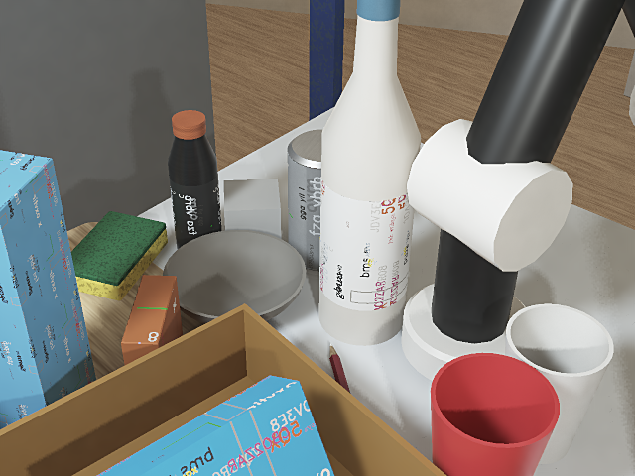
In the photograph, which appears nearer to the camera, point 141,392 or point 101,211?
point 141,392

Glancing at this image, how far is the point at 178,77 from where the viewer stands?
1.199 metres

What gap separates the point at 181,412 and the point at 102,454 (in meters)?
0.068

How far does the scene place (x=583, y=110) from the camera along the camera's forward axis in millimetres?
2870

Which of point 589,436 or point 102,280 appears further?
point 102,280

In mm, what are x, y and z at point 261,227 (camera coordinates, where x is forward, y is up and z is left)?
(828, 10, 54)

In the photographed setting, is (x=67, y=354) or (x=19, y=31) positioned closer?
(x=67, y=354)

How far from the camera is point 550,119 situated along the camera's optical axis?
59.8 centimetres

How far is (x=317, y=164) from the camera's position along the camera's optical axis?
2.475 feet

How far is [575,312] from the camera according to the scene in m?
0.627

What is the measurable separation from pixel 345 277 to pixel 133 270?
213 mm

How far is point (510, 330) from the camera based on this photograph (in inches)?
24.01

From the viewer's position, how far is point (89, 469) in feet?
2.071

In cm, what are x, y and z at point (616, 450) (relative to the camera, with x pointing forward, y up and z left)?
(65.6, -16.1, -22.7)

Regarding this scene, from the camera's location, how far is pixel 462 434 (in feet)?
1.714

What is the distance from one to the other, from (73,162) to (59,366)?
1.751 ft

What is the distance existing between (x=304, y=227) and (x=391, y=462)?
27.7 cm
